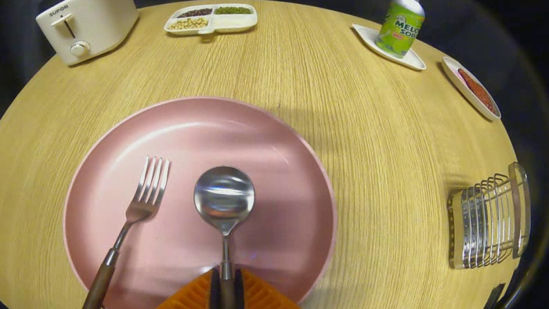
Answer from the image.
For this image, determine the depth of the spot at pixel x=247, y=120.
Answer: 0.195 meters.
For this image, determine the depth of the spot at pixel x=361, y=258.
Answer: 0.166 meters.
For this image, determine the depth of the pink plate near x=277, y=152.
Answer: 0.191 meters.
